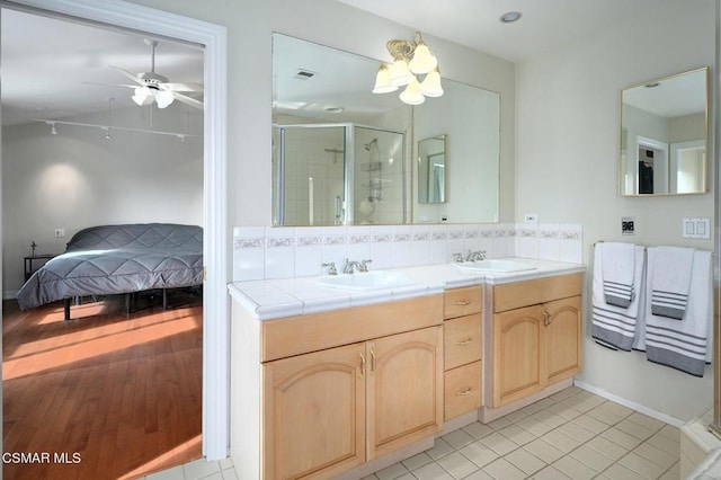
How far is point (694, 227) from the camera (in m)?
1.902
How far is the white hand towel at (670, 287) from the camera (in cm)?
190.5
